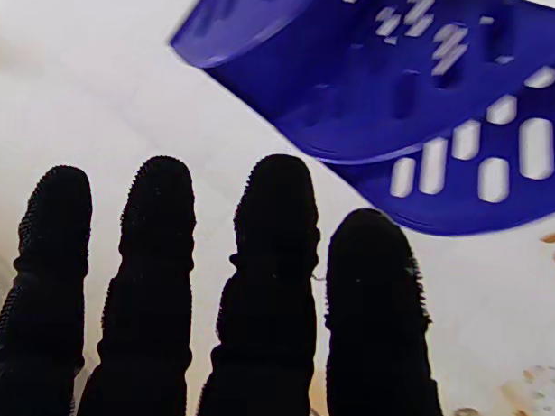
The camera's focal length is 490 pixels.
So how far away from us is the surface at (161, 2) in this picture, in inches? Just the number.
22.2
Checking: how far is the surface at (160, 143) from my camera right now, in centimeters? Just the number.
57.7
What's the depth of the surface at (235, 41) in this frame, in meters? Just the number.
0.193
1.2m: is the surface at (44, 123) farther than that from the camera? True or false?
False.
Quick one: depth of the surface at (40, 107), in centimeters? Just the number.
59.7
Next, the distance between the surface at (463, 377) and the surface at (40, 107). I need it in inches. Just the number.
22.8
